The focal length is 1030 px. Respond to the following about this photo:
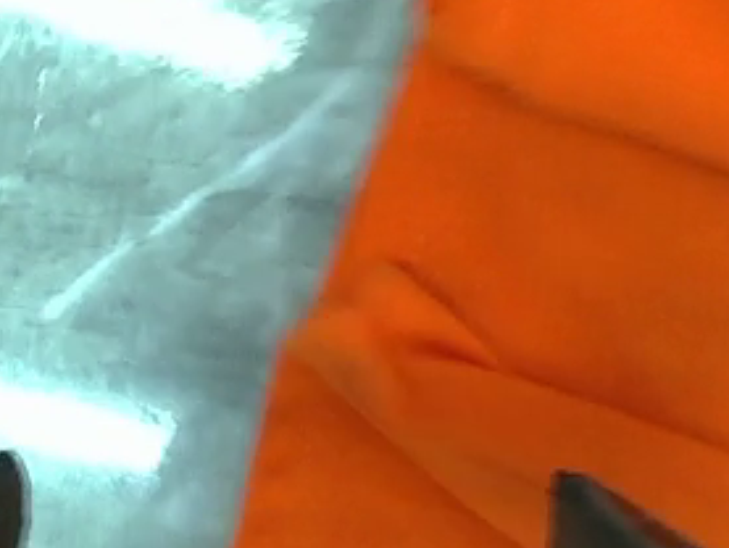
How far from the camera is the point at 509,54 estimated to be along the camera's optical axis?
8.19 inches

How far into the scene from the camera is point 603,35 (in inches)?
8.22

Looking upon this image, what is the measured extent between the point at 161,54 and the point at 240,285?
0.050 meters

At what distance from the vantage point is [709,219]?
0.216 metres

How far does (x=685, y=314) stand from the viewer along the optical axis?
0.718ft

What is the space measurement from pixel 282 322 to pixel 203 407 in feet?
0.084

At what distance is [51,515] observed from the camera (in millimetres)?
227

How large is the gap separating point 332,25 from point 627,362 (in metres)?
0.094

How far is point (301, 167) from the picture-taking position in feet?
0.713

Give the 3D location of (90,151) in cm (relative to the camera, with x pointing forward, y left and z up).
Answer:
(21.5, 5.7, 2.5)

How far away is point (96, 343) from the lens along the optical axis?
0.221 m

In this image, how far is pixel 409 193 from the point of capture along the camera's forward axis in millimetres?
212

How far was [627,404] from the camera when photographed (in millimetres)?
225

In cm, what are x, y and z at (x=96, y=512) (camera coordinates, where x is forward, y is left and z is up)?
(22.7, 6.1, -5.4)

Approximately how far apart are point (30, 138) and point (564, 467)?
134 millimetres

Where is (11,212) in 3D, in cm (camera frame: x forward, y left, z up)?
(21.6, 7.4, 1.3)

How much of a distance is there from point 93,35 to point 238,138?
0.035m
